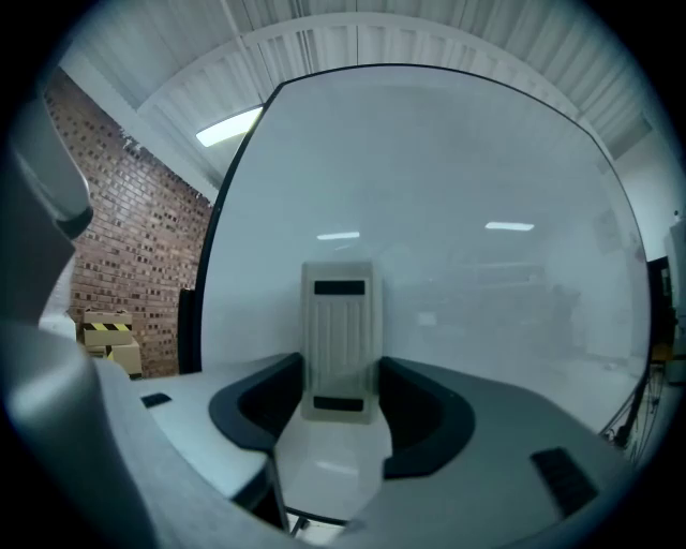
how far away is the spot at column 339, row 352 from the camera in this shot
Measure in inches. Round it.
3 inches from the camera.
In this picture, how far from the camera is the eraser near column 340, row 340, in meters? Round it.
Estimated at 0.09 meters.
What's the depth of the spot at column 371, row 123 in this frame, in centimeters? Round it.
18 centimeters.
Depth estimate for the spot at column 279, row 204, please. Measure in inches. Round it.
It's 7 inches away.
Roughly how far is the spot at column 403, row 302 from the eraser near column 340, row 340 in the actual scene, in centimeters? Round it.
About 7 centimeters.
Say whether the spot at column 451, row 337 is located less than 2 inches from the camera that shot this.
no
